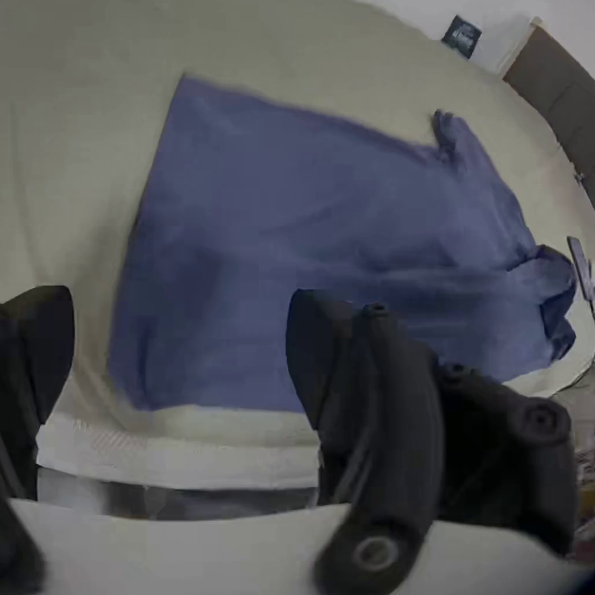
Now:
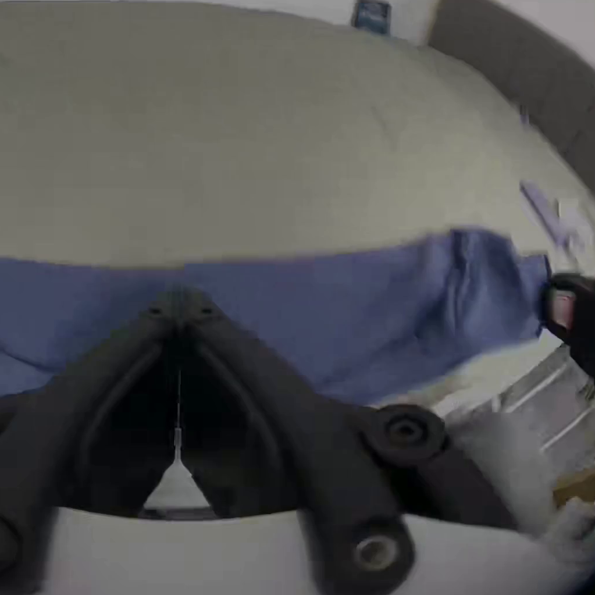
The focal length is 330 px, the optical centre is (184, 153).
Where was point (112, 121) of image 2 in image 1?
[269, 93]
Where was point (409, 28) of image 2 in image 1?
[492, 60]
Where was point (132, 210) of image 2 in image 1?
[305, 195]
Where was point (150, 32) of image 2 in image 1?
[277, 3]
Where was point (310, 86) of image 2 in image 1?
[425, 101]
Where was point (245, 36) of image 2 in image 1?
[362, 31]
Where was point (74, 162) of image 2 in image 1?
[241, 130]
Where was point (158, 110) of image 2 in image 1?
[309, 92]
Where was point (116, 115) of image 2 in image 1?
[271, 87]
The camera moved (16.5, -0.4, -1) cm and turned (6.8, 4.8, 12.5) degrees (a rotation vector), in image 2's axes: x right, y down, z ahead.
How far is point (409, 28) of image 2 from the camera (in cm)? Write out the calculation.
Same point in image 1: (492, 60)
Lens distortion: too large to triangulate
Depth by eye ~ 118.0 cm
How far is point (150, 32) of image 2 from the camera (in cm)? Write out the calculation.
Same point in image 1: (277, 3)
Lens distortion: too large to triangulate
Depth by eye ~ 75.9 cm
